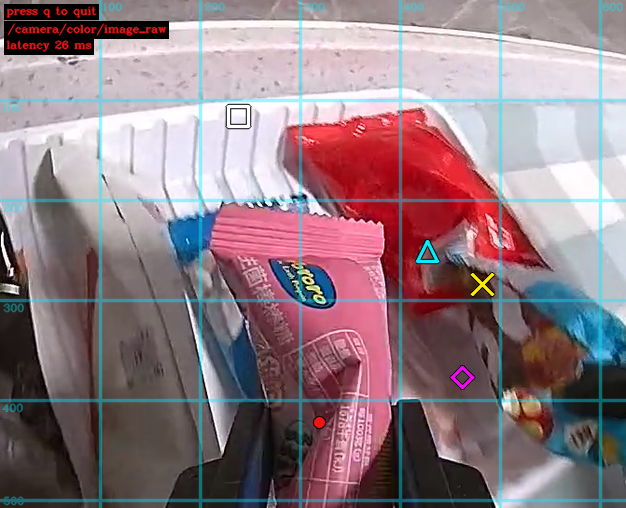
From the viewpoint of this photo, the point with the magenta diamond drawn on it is 11 in away.
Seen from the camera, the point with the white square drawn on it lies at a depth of 11 in.
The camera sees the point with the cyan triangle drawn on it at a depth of 11 in.
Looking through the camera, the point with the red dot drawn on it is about 5 in away.
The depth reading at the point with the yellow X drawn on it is 10 in.
